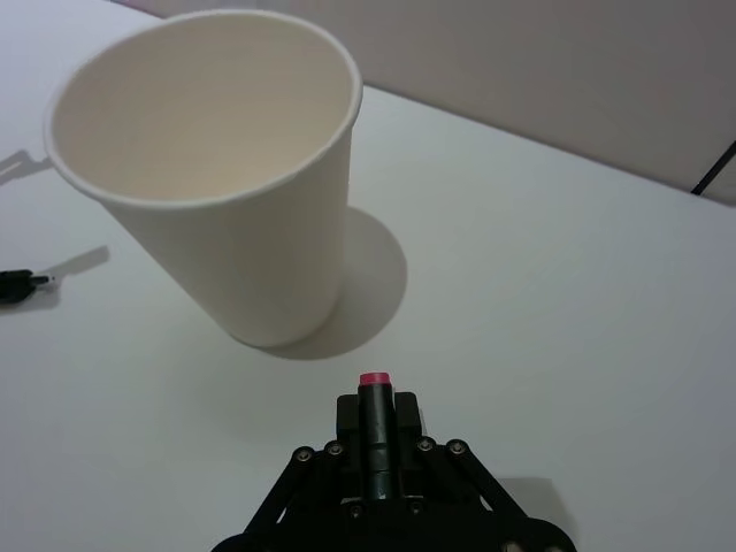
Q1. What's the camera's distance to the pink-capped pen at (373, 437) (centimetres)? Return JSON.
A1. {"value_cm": 14.8}

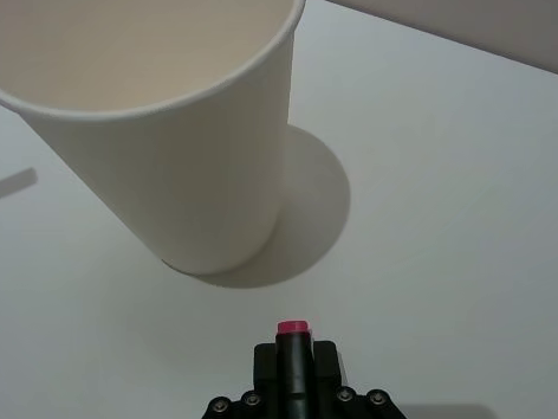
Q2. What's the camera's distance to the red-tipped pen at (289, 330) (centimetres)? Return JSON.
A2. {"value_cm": 16.2}

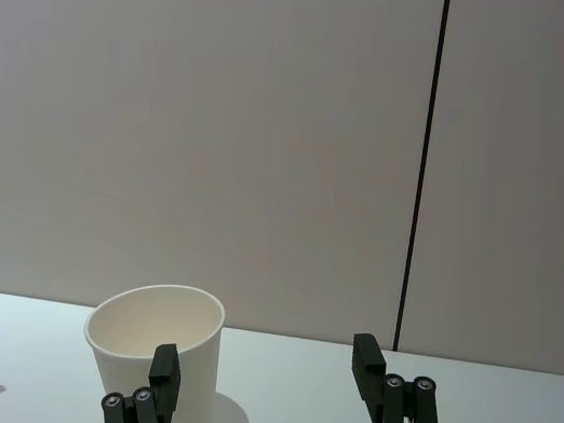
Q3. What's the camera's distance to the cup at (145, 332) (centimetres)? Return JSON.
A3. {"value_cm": 29.8}

